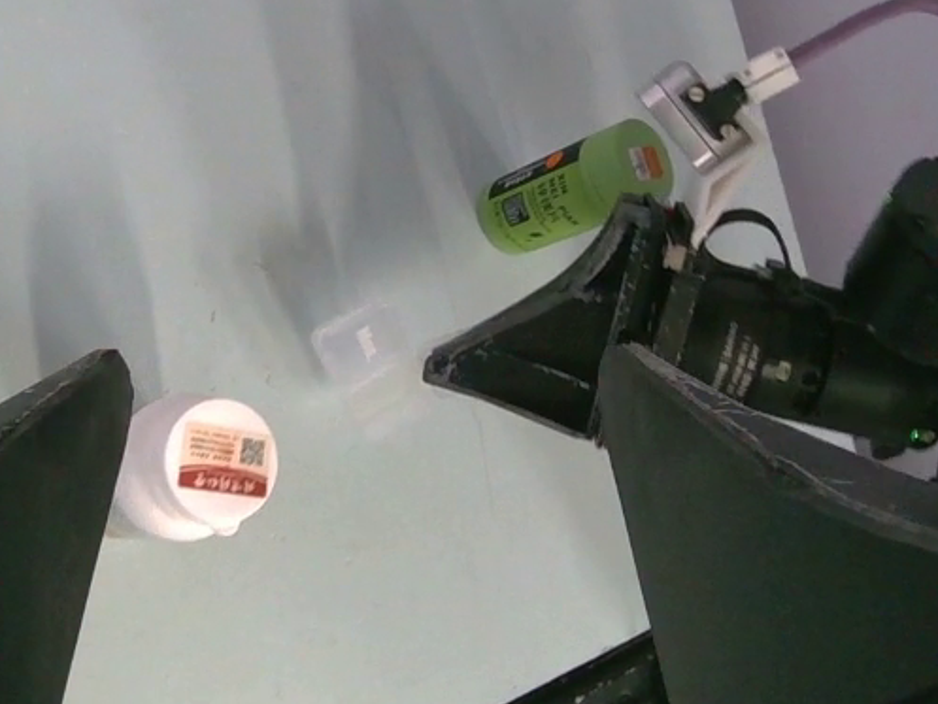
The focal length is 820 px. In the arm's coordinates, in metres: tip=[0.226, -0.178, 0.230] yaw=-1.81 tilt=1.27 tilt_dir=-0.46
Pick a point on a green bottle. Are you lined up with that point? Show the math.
Green bottle: pixel (546, 202)
Where the gripper would land if lowered vertically: (49, 466)
Offset right in the picture ≈ 0.237 m
Offset up in the picture ≈ 0.151 m
Picture right, in the arm's axes = (cos(yaw), sin(yaw)) = (cos(-1.81), sin(-1.81)) = (-0.237, -0.972)
Picture up, in the arm's axes = (-sin(yaw), cos(yaw)) = (0.972, -0.237)
Move = offset right × picture right + offset up × picture up = 0.237 × (-0.237, -0.972) + 0.151 × (0.972, -0.237) = (0.091, -0.266) m
Target = tip + move = (0.226, -0.178) + (0.091, -0.266) = (0.317, -0.444) m
Distance to move = √(0.091² + (-0.266)²) = 0.281 m
Lined up (within 0.02 m)? 0.281 ≥ 0.02, so no
